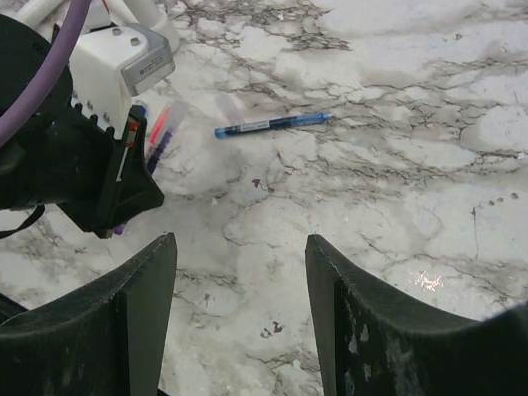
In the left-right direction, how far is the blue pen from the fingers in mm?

24mm to the right

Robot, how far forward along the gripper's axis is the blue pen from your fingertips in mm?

approximately 227mm

